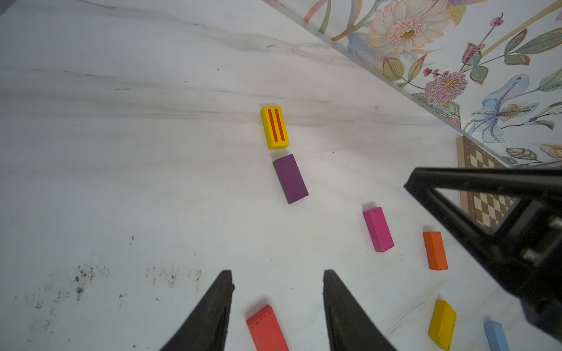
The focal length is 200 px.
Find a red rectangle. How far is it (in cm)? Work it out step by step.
Location: (267, 329)
Endpoints: (251, 336), (279, 325)
Apparent size = sqrt((279 - 251)^2 + (336 - 325)^2) = 30 px
True size ≈ 3.1 cm
Distance from the camera = focal length * true size / apparent size = 200 * 3.1 / 30 = 20.7 cm
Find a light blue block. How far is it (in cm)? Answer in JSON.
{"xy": [496, 335], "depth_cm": 35.1}
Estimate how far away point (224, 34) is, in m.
0.301
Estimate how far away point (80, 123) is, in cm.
20.4
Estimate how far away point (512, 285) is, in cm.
10.5
